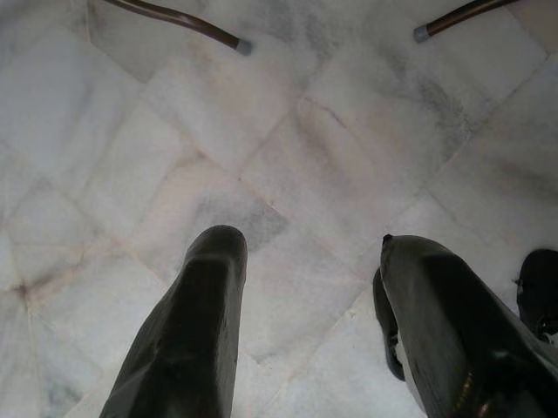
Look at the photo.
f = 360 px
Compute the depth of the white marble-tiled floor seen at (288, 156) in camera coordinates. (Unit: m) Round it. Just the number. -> 0.66
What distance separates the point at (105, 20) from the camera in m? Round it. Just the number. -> 0.77
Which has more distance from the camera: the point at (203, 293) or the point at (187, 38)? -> point at (187, 38)
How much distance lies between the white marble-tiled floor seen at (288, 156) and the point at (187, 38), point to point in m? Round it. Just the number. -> 0.32
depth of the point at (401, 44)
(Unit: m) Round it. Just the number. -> 0.64
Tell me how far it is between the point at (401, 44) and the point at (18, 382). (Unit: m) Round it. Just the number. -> 1.01
